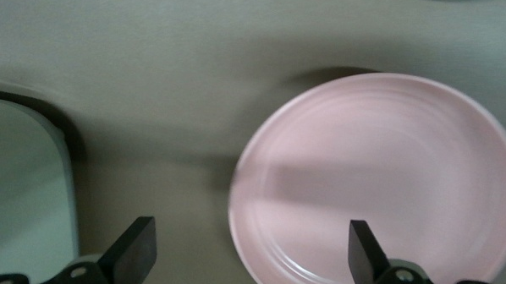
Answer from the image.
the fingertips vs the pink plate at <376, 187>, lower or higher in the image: lower
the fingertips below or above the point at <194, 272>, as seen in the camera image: above
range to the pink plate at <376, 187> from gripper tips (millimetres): 118
